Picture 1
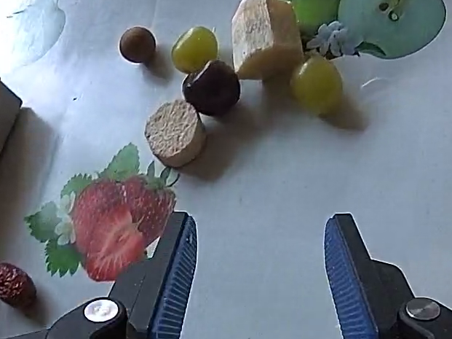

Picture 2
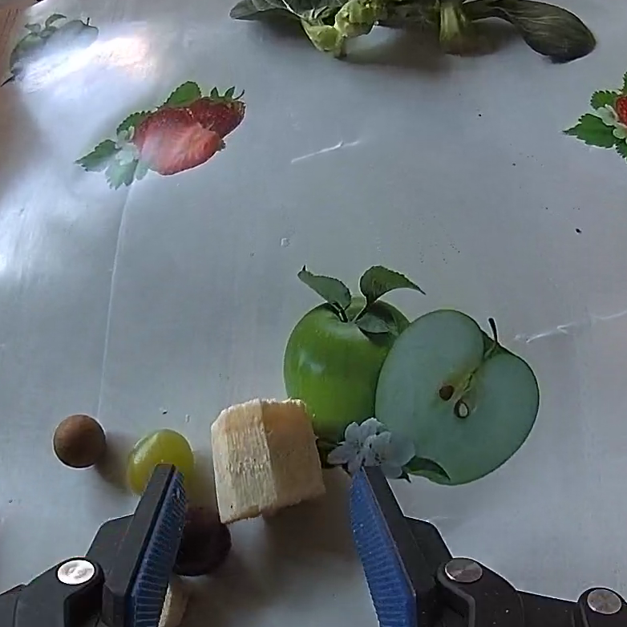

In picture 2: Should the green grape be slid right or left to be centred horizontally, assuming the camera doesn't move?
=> Right.
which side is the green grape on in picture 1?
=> Right.
